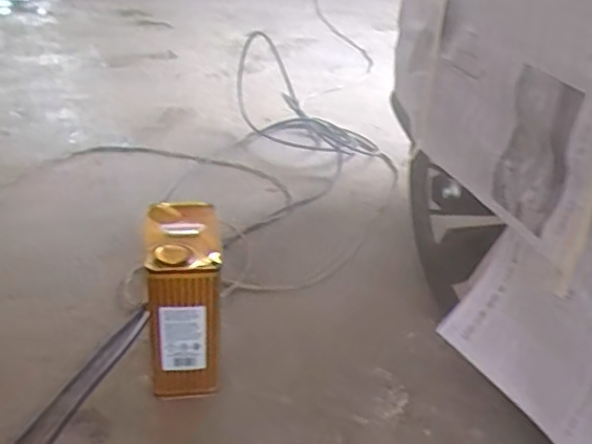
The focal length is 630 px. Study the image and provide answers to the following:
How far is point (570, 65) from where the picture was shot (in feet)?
2.518

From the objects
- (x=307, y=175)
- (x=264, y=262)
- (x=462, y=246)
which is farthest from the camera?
(x=307, y=175)

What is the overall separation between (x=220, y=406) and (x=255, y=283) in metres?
0.300

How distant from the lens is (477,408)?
101.1cm

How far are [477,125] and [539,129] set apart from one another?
13.6 centimetres

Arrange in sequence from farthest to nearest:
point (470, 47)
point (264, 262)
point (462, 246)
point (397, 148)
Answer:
point (397, 148), point (264, 262), point (462, 246), point (470, 47)

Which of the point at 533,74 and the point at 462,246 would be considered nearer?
the point at 533,74

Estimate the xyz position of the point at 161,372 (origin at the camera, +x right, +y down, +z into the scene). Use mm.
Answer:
(-194, 218, 916)

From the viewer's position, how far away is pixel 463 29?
3.280 feet

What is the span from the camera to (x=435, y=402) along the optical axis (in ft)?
3.311

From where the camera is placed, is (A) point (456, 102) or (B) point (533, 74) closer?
(B) point (533, 74)

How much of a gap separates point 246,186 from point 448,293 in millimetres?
529

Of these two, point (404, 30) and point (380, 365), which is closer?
point (380, 365)

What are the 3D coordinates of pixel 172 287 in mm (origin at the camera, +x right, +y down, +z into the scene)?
(-162, 86, 827)

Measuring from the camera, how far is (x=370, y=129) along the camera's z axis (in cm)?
182.4

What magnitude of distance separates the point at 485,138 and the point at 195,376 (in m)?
0.565

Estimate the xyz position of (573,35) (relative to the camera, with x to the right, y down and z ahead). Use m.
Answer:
(0.332, -0.224, 0.756)

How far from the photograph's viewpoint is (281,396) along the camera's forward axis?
0.965m

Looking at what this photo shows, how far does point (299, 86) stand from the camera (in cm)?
199.3

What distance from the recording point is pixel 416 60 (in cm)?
114.6

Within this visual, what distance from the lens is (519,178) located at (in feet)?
2.964

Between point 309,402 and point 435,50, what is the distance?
0.618 m

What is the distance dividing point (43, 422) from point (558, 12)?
84.5cm
